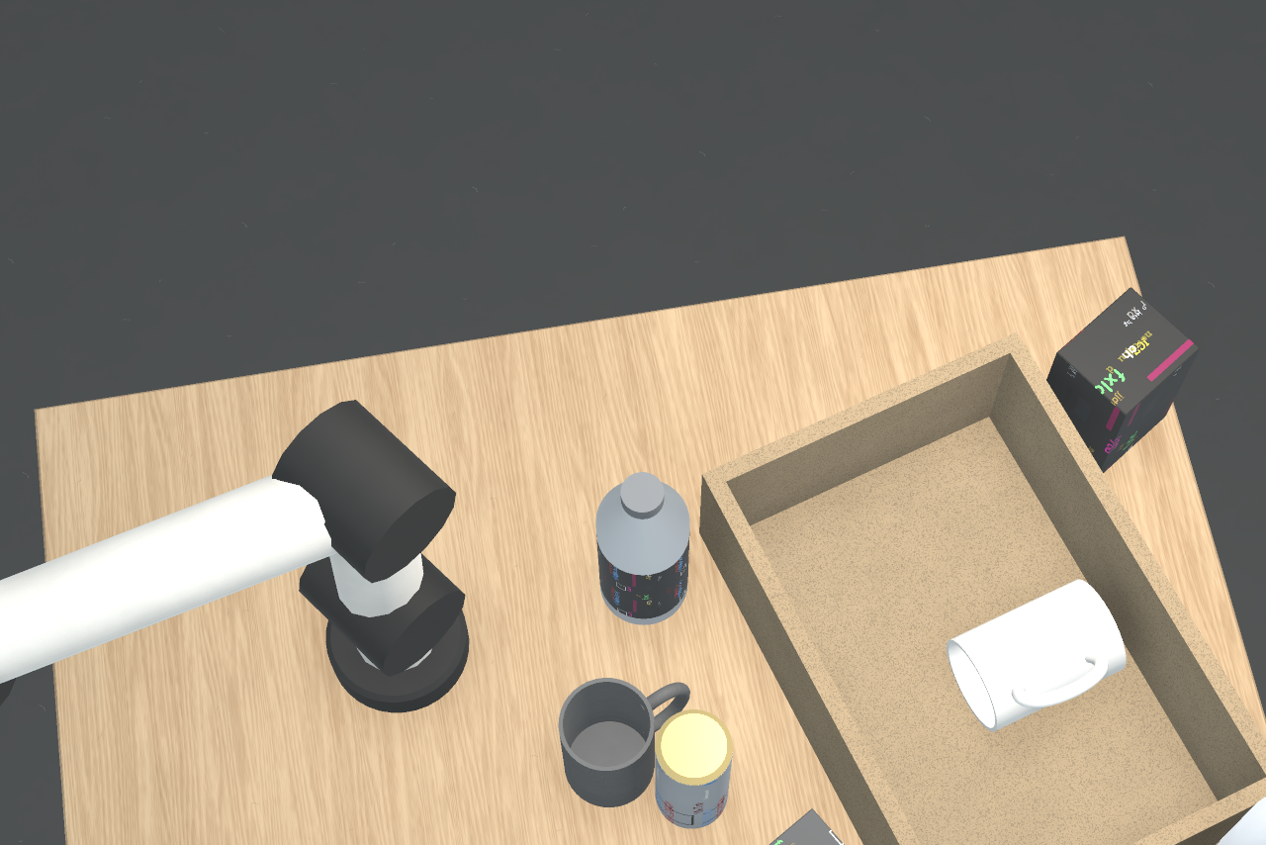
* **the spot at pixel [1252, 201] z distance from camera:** 258 cm.
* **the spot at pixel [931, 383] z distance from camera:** 167 cm.
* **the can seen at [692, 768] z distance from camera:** 154 cm.
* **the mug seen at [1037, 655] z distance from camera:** 163 cm.
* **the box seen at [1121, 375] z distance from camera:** 166 cm.
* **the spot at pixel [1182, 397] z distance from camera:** 249 cm.
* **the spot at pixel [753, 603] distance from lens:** 166 cm.
